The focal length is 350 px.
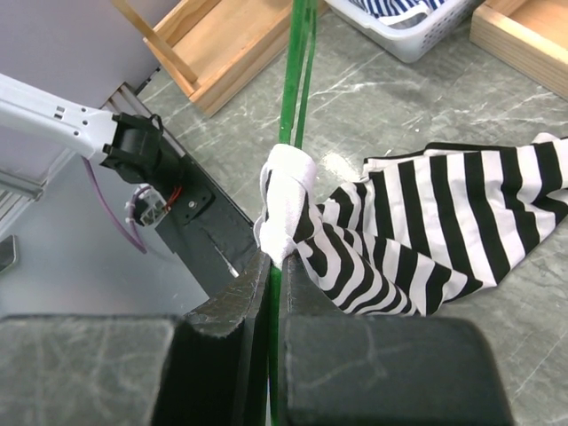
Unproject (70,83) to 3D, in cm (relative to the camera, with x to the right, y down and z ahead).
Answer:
(-43.9, -25.4, 68.8)

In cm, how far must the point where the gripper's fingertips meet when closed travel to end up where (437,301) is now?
30.2

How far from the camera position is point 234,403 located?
2.38 inches

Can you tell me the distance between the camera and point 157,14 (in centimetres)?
70.3

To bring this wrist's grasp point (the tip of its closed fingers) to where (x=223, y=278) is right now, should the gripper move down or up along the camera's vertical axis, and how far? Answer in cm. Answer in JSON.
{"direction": "down", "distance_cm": 8.1}

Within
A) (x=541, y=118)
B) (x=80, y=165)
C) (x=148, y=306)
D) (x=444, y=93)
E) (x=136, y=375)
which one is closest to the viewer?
(x=136, y=375)

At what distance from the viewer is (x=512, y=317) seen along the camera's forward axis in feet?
1.241

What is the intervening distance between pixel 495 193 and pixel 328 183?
0.696 ft

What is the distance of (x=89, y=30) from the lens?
2.127 ft

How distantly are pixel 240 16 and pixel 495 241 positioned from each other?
60.4 centimetres

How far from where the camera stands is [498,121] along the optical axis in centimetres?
44.6

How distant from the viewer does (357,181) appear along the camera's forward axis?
49.1cm

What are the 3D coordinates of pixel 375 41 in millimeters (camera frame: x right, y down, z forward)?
(133, -266, 542)

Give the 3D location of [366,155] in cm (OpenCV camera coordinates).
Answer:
(10.9, -7.9, 49.8)

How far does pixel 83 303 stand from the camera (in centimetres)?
60.2

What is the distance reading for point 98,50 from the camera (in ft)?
2.233

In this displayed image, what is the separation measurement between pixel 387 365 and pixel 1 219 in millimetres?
980

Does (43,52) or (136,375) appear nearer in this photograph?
(136,375)

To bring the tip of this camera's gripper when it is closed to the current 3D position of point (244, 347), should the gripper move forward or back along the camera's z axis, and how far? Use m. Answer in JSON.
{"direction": "back", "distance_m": 0.096}

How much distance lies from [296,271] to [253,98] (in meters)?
0.545

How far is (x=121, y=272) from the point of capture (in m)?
0.593

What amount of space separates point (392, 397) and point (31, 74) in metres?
0.822

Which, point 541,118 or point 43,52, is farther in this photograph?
point 43,52

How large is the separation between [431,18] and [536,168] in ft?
0.689

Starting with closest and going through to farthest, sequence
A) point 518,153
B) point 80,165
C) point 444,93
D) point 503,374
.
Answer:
point 503,374
point 518,153
point 444,93
point 80,165

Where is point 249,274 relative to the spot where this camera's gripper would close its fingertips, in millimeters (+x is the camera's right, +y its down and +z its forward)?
(-7, 1, -41)

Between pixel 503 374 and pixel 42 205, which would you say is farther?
pixel 42 205
